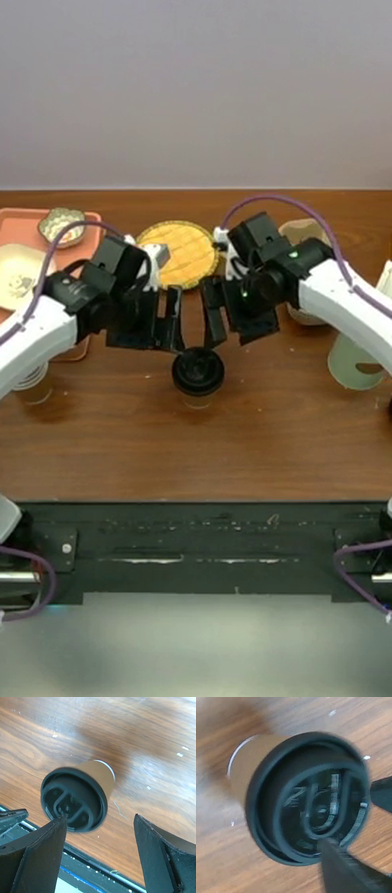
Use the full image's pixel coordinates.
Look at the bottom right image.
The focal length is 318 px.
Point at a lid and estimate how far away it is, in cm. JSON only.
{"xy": [309, 795], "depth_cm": 18.3}
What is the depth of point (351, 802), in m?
0.198
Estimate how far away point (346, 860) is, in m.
0.111
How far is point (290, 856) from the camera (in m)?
0.194
